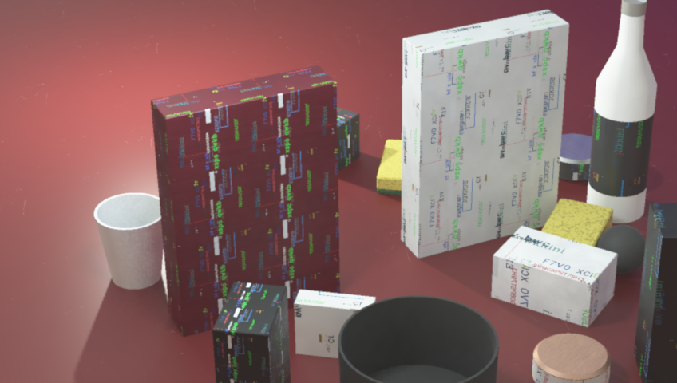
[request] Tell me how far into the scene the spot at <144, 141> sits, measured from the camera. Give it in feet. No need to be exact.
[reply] Roughly 7 feet from the viewpoint.
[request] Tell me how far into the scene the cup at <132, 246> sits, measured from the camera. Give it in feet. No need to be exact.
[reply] Roughly 6 feet from the viewpoint.
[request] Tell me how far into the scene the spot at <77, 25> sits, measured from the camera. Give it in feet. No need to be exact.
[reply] Roughly 8 feet from the viewpoint.
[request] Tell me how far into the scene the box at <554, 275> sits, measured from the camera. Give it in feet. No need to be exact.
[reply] Roughly 6 feet from the viewpoint.
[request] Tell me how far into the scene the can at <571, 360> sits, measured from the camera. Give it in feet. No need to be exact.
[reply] Roughly 5 feet from the viewpoint.
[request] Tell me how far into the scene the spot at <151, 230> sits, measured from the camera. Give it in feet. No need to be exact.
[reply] Roughly 6 feet from the viewpoint.
